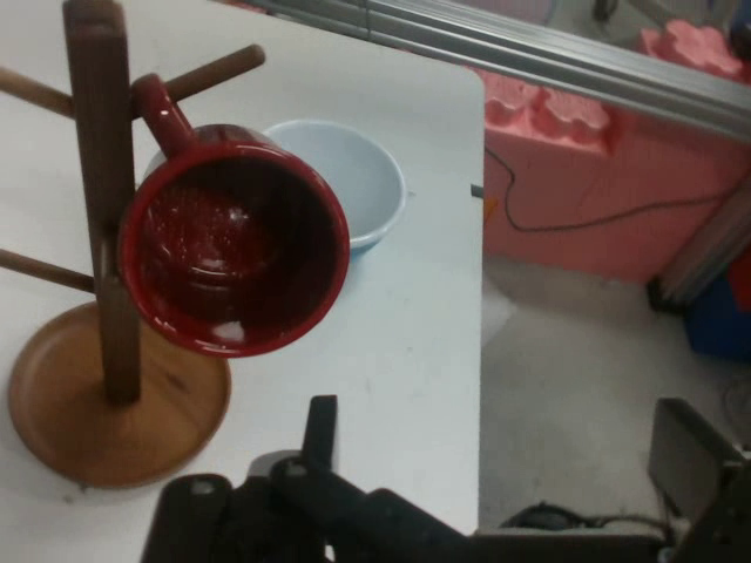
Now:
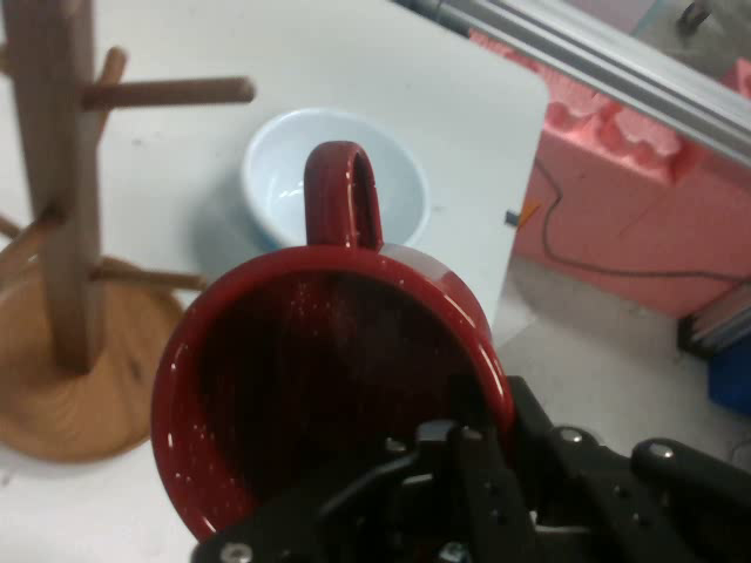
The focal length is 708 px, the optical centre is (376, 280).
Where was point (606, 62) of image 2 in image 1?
[526, 53]
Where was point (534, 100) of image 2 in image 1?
[472, 91]
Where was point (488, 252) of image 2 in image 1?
[463, 225]
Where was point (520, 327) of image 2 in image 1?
[503, 319]
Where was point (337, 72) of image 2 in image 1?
[293, 96]
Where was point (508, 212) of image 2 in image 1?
[472, 186]
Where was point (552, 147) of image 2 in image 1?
[496, 142]
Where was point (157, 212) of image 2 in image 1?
hidden
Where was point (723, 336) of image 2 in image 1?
[689, 288]
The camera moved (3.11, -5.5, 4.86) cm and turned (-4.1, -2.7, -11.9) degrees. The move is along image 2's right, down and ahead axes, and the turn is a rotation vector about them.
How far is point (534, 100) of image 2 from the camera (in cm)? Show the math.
Match in image 1: (472, 91)
Lens distortion: small
Corrected for the turn = (472, 91) rotated by (4.1, 2.7, 11.9) degrees = (552, 62)
Parallax in y = 62 - 100 = -38 px
Pixels from centre = 62 - 280 = -218 px
Depth = (focal length × move down - pixels from centre × move ahead) / parallax = (708 × (-5.5) - (-218) × 4.86) / (-38) = (-3894 - (-1059.48)) / (-38) = -2834.52 / (-38) = 74.6 cm
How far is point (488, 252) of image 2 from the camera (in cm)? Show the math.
Match in image 1: (463, 225)
Lens distortion: small
Corrected for the turn = (463, 225) rotated by (4.1, 2.7, 11.9) degrees = (513, 196)
Parallax in y = 196 - 252 = -56 px
Pixels from centre = 196 - 280 = -84 px
Depth = (focal length × move down - pixels from centre × move ahead) / parallax = (708 × (-5.5) - (-84) × 4.86) / (-56) = (-3894 - (-408.24)) / (-56) = -3485.76 / (-56) = 62.2 cm
